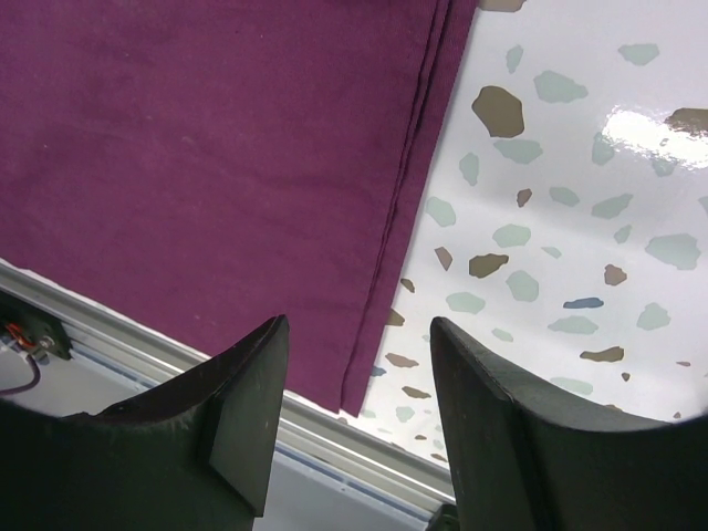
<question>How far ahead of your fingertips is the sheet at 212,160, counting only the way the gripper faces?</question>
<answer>10.1 centimeters</answer>
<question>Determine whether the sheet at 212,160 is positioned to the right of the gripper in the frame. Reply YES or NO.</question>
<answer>NO</answer>
